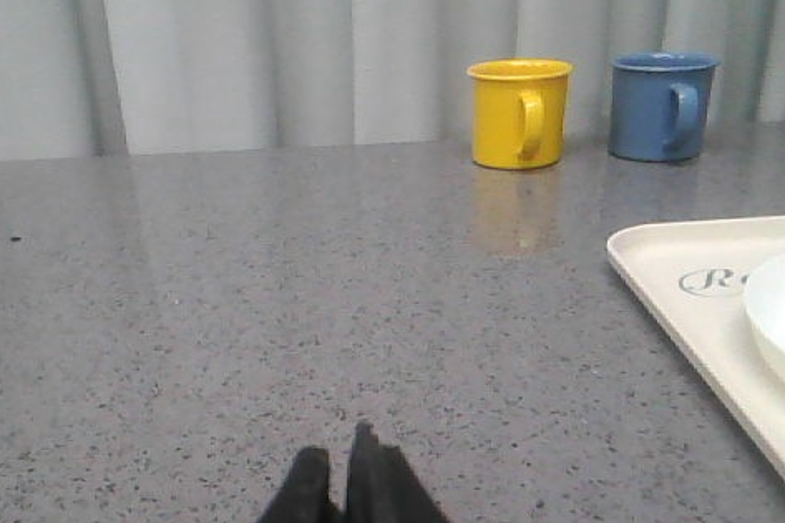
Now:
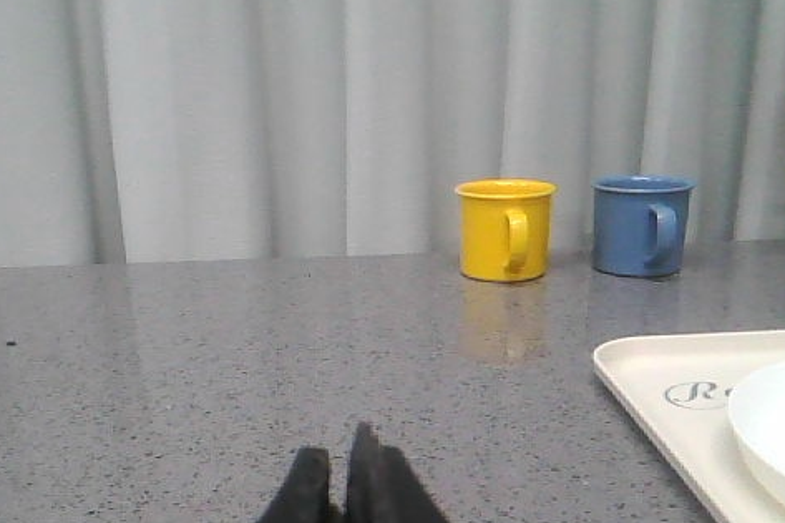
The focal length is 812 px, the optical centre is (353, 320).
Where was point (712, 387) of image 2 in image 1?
[728, 274]
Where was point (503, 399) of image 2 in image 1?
[514, 289]
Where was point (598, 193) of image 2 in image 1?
[617, 72]
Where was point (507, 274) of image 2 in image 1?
[520, 161]
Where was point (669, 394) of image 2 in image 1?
[684, 282]
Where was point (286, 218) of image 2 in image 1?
[291, 105]
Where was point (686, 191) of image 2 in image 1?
[709, 69]
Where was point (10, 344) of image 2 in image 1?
[15, 239]
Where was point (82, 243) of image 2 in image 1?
[82, 134]
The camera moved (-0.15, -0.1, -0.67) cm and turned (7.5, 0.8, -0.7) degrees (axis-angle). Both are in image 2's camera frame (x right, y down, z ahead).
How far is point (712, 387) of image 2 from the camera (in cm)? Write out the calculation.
Match in image 1: (728, 274)
Lens distortion: small
Without the rotation = (728, 274) rotated by (-7.5, -0.8, 0.7) degrees = (715, 385)
Shift in x = 715 - 712 = 3 px, too small to triangulate
Depth: about 41.3 cm
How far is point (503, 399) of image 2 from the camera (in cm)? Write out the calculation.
Match in image 1: (514, 289)
Lens distortion: small
Without the rotation = (514, 289) rotated by (-7.5, -0.8, 0.7) degrees = (503, 397)
Shift in y = 397 - 399 = -2 px, too small to triangulate
Depth: about 41.1 cm
